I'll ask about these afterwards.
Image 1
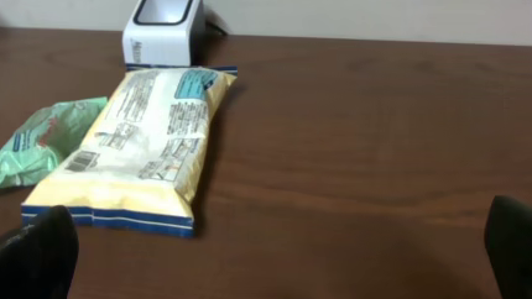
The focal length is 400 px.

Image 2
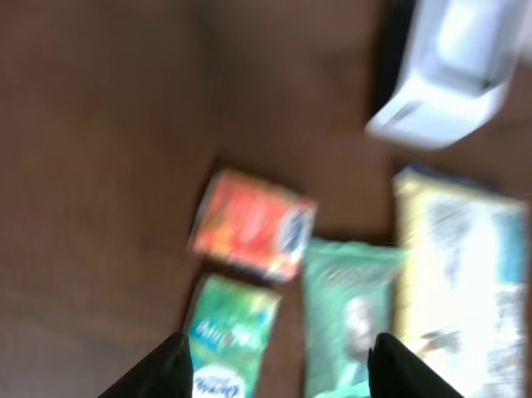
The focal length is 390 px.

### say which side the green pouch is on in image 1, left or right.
left

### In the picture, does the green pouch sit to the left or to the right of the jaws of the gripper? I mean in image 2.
right

